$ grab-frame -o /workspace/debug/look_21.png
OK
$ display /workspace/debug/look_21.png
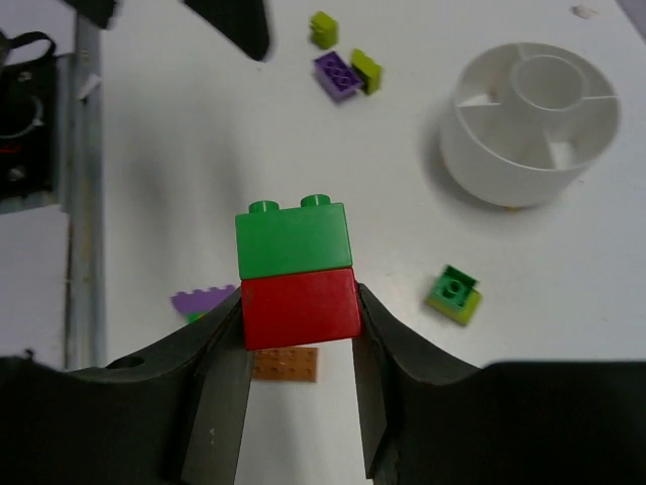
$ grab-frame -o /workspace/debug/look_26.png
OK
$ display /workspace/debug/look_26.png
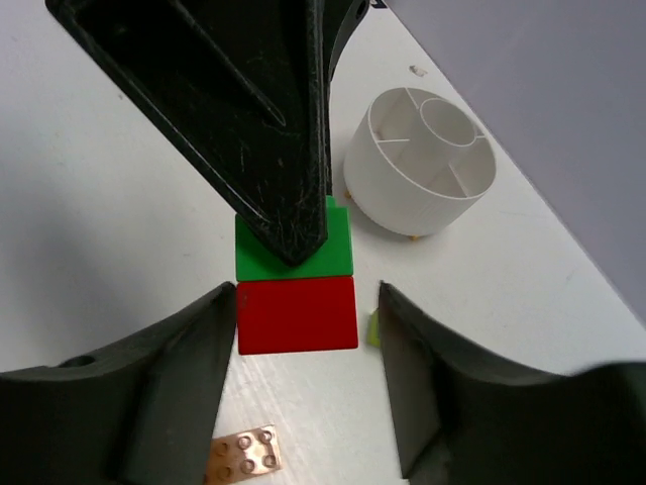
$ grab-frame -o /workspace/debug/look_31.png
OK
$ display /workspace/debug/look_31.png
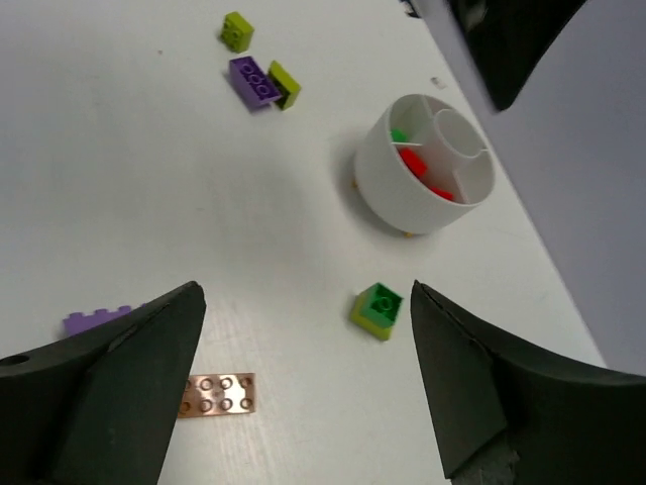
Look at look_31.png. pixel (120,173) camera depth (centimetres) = 37
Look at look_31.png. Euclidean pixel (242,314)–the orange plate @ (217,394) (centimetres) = 7
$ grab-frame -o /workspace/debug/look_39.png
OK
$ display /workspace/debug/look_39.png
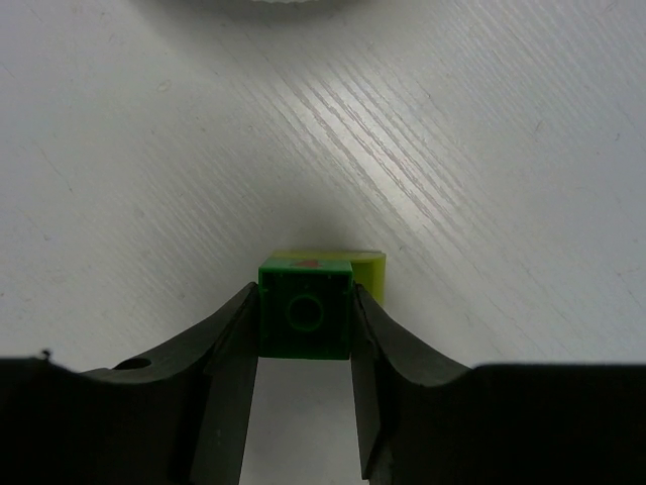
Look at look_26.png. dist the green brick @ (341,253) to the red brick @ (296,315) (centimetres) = 2
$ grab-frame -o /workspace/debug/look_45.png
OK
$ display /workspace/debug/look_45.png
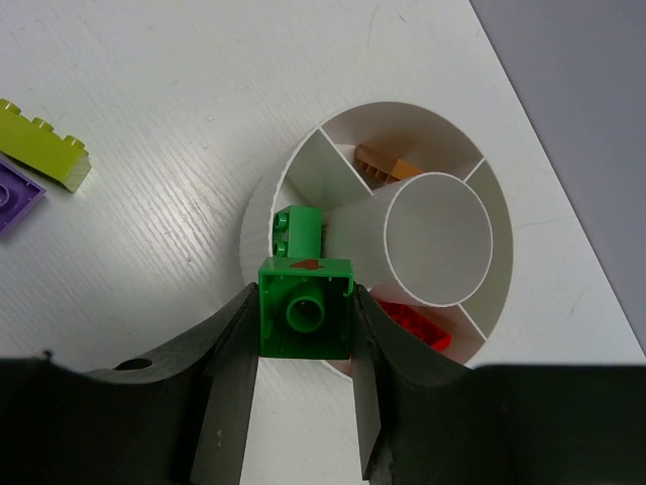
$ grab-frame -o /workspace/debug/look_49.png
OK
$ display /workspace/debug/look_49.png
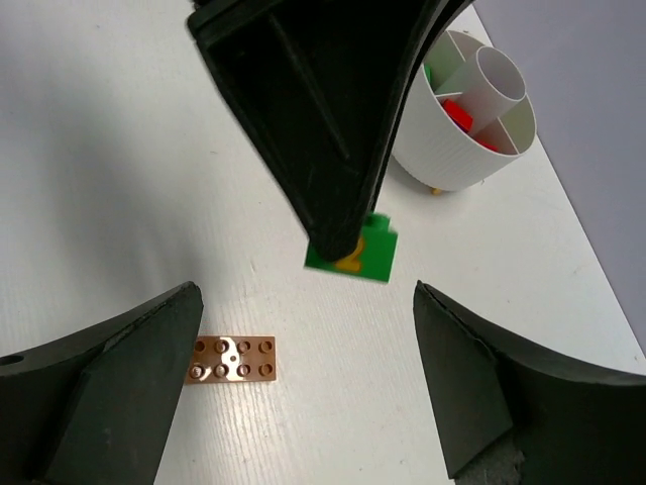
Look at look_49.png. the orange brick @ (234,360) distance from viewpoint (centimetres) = 28
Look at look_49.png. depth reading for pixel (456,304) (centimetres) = 12
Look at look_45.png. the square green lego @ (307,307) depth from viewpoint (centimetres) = 14
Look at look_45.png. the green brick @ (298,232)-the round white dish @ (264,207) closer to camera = round white dish
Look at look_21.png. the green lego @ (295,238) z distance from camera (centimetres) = 11
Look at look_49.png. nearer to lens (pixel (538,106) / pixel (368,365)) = pixel (368,365)
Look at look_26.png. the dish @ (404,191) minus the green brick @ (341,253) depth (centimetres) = 26
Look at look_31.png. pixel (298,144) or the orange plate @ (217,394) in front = orange plate @ (217,394)
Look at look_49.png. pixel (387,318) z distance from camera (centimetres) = 36
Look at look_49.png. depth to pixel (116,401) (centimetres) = 9
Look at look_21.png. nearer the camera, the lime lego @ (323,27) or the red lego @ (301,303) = red lego
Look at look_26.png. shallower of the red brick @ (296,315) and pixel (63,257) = red brick @ (296,315)
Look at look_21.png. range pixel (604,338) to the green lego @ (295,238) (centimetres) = 39
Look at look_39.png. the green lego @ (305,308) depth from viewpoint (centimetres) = 14
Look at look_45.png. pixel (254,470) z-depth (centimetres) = 26
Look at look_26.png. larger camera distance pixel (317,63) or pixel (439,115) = pixel (439,115)
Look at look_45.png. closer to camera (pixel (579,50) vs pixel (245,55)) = pixel (245,55)
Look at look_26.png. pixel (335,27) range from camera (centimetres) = 15
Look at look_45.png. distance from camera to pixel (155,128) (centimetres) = 24
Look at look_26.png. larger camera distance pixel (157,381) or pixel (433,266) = pixel (433,266)
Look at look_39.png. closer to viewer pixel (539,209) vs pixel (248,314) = pixel (248,314)
